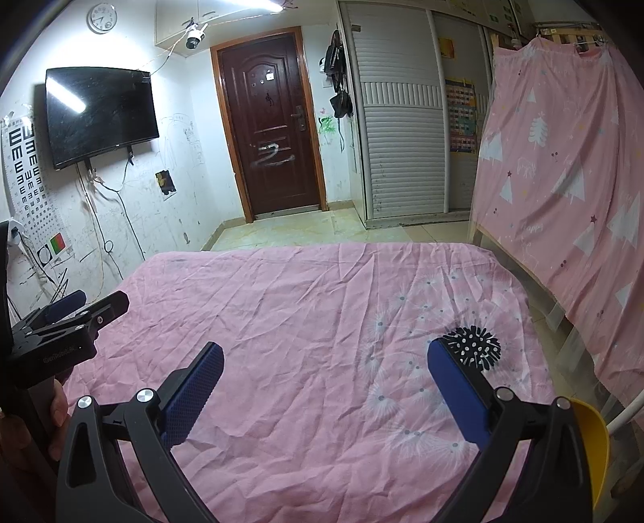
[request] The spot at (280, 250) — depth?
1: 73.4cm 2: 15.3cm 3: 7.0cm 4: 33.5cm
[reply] 4
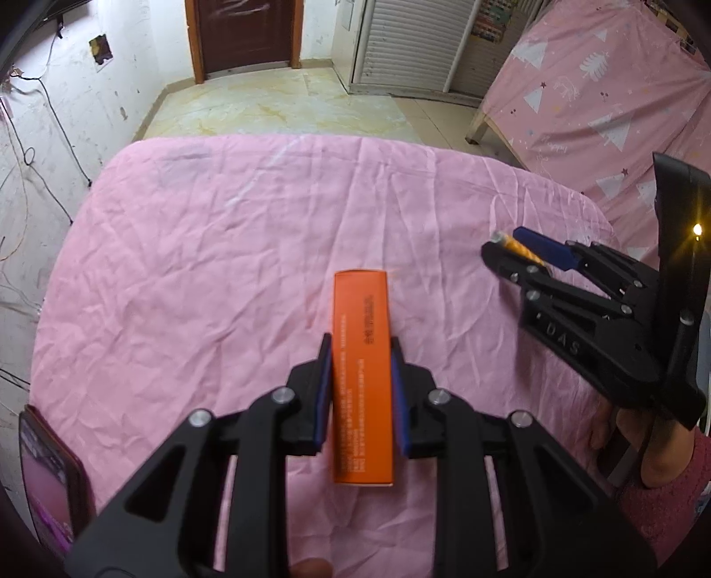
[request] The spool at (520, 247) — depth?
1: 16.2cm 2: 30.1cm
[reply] 1
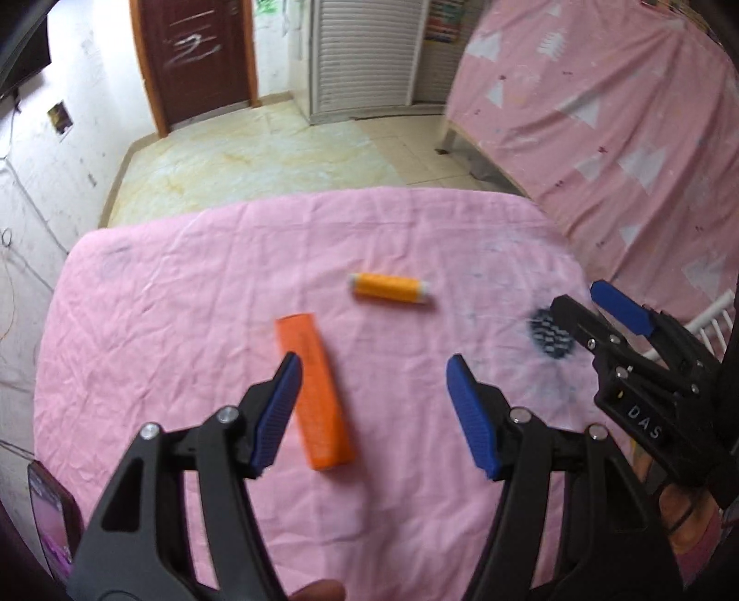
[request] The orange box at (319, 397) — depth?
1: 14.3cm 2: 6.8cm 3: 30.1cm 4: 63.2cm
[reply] 1
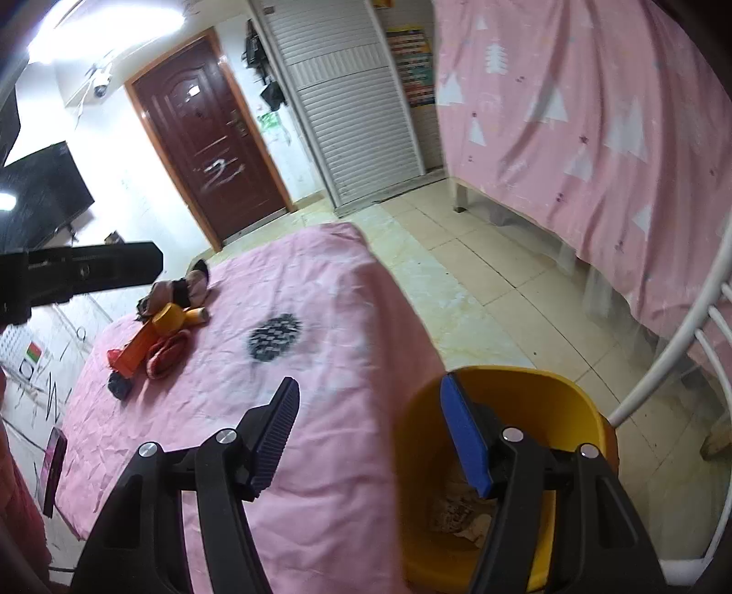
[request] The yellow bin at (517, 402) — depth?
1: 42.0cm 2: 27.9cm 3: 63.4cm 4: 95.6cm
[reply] 2
